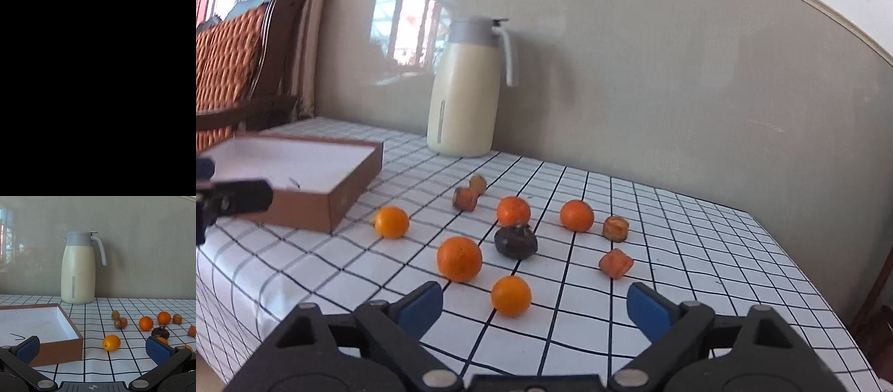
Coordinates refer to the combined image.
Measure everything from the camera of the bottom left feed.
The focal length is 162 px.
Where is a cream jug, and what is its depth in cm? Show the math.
Position in the image: (77, 270)
Edges: (81, 304), (85, 231)
Size in pixels = sqrt((85 - 81)**2 + (304 - 231)**2) = 73 px
Actual size ~ 27.6 cm
Distance from the camera = focal length * actual size / size in pixels = 162 * 27.6 / 73 = 61.2 cm
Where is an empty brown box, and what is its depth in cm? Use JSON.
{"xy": [61, 350], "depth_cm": 26.5}
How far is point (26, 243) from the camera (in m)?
0.691
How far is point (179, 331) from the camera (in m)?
0.409
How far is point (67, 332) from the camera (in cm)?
36.4
